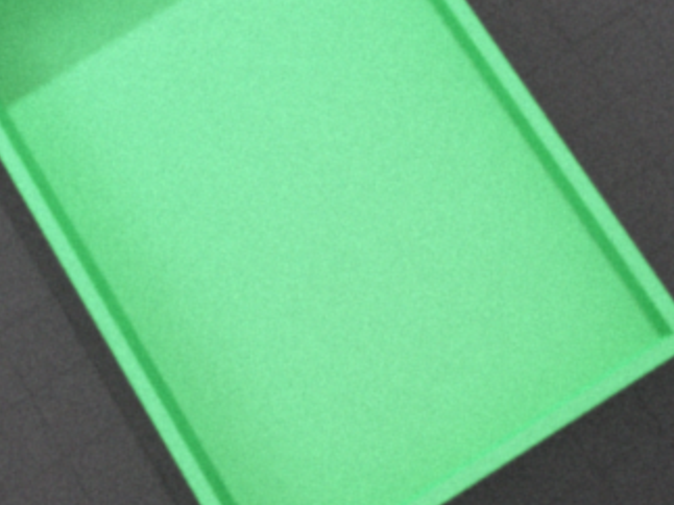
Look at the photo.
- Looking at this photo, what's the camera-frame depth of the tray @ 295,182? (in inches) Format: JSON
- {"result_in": 14.8}
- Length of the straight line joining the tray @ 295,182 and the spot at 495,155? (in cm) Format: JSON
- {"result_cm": 6.6}
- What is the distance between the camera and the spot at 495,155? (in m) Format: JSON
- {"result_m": 0.371}
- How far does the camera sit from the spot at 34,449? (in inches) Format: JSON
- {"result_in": 14.8}
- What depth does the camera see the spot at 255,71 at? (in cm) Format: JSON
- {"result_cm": 38.1}
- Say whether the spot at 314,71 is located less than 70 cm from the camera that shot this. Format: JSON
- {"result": true}
